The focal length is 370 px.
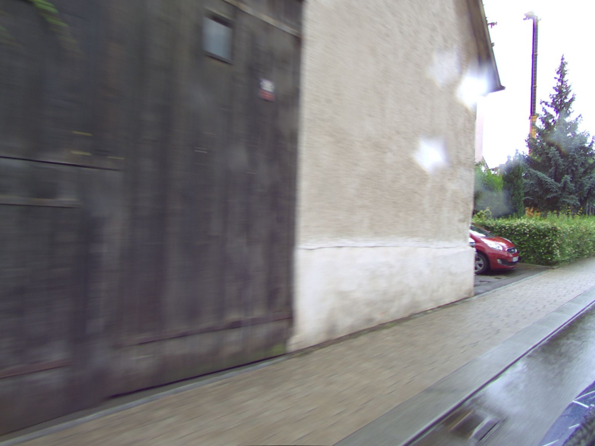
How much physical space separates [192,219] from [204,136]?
2.38ft

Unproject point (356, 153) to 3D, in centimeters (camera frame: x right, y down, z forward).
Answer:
(75, -86, 474)

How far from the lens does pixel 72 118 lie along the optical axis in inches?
102

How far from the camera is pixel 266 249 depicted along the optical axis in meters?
3.79

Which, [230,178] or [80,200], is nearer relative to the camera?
[80,200]

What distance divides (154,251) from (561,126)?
2764 centimetres

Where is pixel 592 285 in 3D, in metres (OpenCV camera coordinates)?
(6.67, 1.36, 8.55)

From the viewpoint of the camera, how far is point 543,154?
83.3ft

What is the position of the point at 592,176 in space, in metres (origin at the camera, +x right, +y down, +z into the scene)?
(18.57, -2.83, 23.74)

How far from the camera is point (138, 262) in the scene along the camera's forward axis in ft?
9.70

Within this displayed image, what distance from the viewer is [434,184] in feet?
19.9

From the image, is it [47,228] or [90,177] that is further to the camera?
[90,177]

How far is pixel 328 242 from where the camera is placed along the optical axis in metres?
4.45

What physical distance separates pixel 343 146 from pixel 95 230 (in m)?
2.94

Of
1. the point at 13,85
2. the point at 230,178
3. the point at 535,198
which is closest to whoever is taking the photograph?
the point at 13,85

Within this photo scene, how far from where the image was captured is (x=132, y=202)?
291 centimetres

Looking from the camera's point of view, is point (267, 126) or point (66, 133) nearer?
point (66, 133)

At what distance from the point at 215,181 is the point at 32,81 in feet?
4.99

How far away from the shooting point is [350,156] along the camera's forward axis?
4652mm

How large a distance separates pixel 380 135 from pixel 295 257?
2.13 m

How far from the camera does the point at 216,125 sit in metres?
3.36

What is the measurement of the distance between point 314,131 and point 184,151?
1646 mm

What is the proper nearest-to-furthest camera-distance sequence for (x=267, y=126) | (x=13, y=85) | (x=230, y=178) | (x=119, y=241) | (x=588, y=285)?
1. (x=13, y=85)
2. (x=119, y=241)
3. (x=230, y=178)
4. (x=267, y=126)
5. (x=588, y=285)
